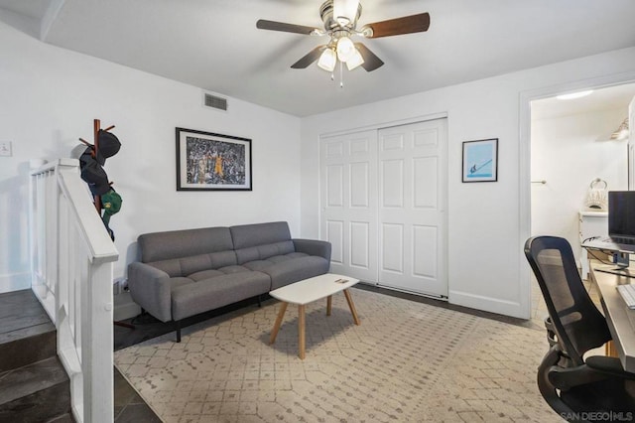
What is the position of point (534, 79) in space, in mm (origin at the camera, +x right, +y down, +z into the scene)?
(2171, -1317, 2963)

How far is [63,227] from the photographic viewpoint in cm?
148

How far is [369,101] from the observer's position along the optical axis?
407 centimetres

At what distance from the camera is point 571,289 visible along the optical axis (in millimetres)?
1392

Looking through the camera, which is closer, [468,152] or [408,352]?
[408,352]

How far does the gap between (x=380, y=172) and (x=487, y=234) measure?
155 cm

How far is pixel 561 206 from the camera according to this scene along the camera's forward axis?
4793 mm

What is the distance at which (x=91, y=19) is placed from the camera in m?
2.18

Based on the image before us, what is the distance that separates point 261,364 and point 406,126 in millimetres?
3235

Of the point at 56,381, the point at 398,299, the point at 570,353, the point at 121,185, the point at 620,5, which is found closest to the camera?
the point at 570,353

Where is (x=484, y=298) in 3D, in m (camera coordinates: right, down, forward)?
(1.85, 0.96, 3.28)

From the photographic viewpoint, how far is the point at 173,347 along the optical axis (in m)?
2.48

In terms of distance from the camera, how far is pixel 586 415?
3.64ft

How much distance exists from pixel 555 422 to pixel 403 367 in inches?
34.2

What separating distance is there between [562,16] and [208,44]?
2.70 meters

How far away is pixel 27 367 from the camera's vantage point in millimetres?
1483

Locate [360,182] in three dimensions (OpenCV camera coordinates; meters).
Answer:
(0.63, -0.43, 4.33)

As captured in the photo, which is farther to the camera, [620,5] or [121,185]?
[121,185]

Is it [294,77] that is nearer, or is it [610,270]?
[610,270]

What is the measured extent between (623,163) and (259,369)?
5674 millimetres

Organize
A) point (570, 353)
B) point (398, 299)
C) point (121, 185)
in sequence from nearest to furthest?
point (570, 353) → point (121, 185) → point (398, 299)

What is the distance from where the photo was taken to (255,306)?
135 inches

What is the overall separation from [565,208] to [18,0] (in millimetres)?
6895
